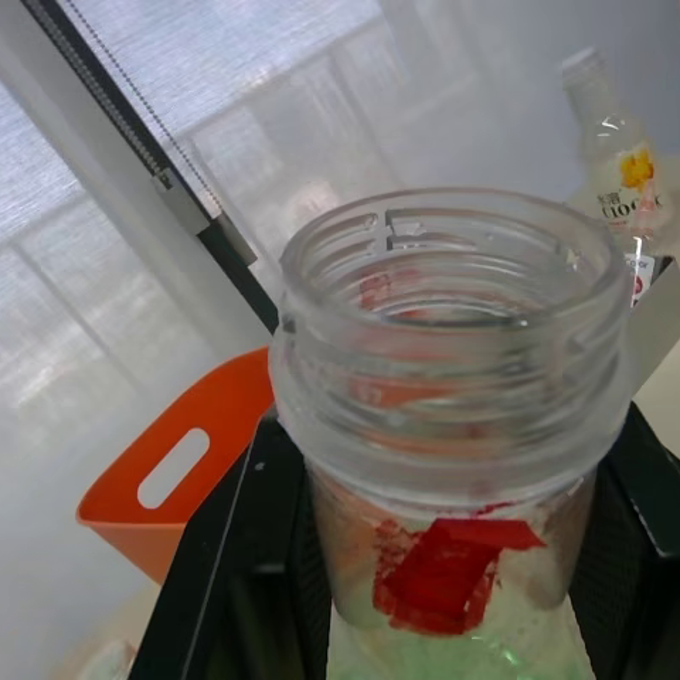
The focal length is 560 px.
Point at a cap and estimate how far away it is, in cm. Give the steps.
Location: (587, 64)
Opposite edges: (561, 76), (601, 58)
Span in pixels = √((601 − 561)² + (76 − 58)²) = 44 px
True span ≈ 3.6 cm
Depth = focal length × true span ÷ span in pixels = 560 × 3.6 ÷ 44 = 45.8 cm
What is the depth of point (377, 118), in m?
0.779
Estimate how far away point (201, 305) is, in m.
0.684
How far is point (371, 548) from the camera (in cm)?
6.2
